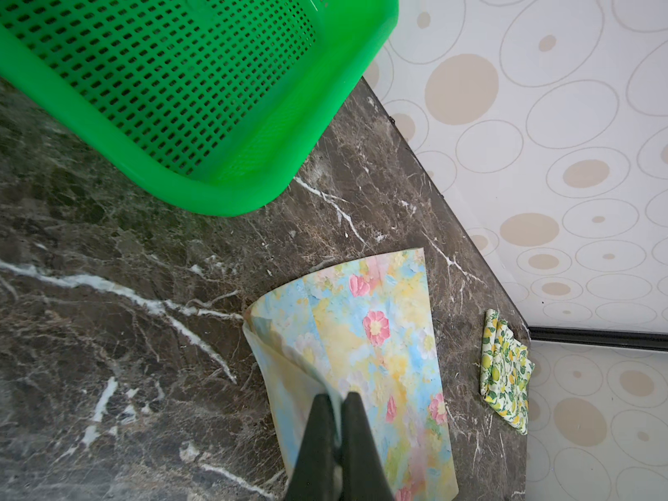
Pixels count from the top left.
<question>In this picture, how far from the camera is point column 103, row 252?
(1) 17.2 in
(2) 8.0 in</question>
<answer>2</answer>
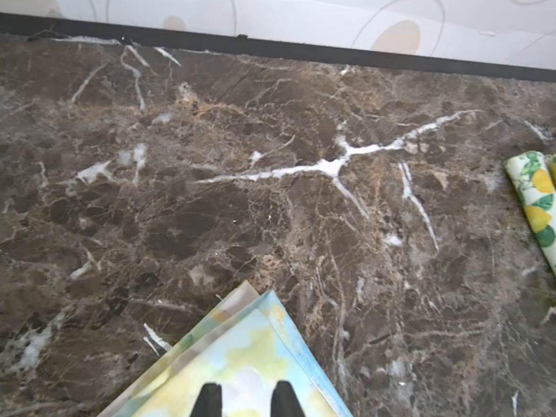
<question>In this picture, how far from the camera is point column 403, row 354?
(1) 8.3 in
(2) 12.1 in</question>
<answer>1</answer>
